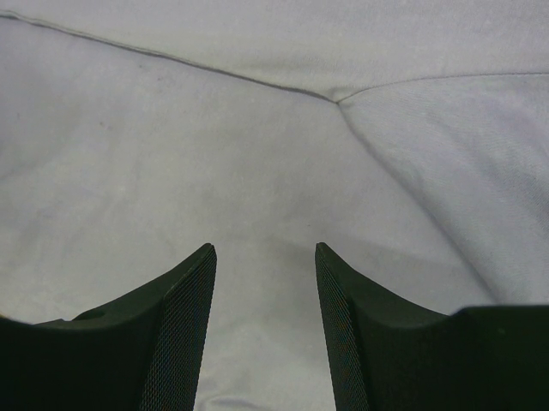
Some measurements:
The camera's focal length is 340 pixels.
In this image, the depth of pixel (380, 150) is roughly 6.8 inches.
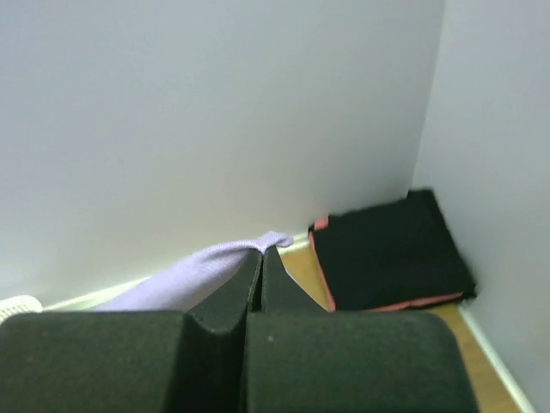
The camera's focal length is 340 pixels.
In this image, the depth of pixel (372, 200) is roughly 30.3 inches.
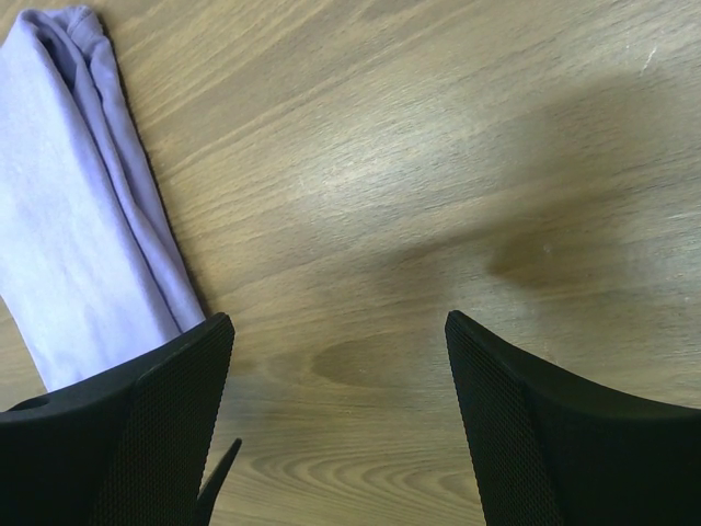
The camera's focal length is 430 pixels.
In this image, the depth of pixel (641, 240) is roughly 5.5 inches.
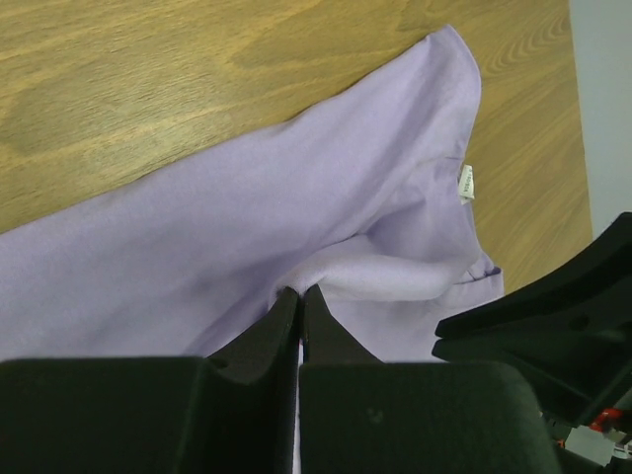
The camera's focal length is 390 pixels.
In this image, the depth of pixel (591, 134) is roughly 19.6 inches.
